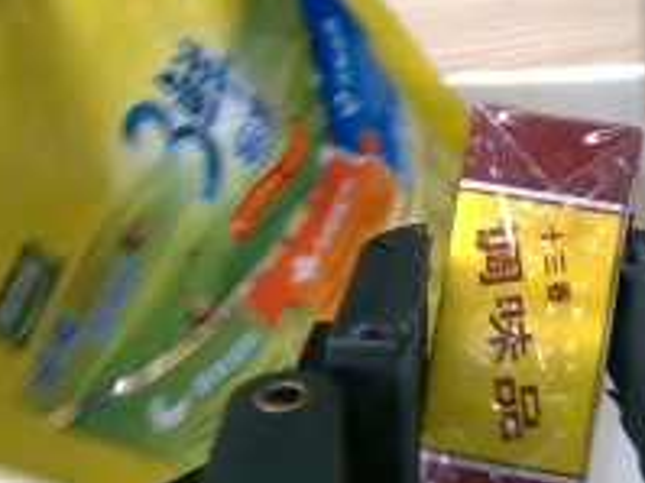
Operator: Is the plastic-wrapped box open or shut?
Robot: The plastic-wrapped box is shut.
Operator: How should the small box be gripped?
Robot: Gently, by its sides
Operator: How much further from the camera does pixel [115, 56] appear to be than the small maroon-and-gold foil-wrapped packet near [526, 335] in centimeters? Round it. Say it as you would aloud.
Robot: five centimetres
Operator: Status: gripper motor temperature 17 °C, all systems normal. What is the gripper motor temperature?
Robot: The gripper motor temperature is 17 °C.
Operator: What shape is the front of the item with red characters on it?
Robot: Rectangular
